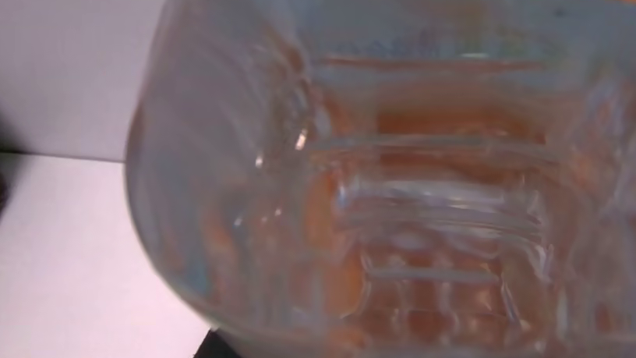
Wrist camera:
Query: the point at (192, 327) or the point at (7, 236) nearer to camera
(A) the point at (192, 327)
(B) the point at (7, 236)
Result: A
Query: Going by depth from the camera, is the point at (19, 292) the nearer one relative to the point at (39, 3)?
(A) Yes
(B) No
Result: B
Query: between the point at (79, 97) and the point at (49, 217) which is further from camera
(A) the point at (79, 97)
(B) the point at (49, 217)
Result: B
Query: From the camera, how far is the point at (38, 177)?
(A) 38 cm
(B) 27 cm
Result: A
